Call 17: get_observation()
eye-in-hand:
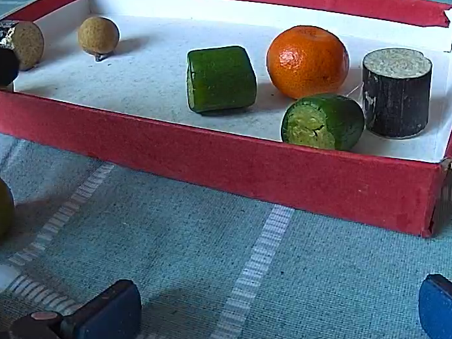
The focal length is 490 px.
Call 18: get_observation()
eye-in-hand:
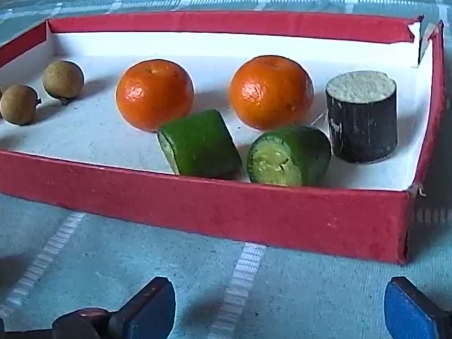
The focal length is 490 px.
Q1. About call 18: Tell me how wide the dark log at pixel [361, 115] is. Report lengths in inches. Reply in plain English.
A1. I'd estimate 1.3 inches.

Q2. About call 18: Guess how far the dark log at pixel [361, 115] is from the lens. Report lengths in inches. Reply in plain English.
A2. Depth: 8.7 inches.

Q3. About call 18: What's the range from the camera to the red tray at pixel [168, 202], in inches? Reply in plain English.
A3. The depth is 7.5 inches.

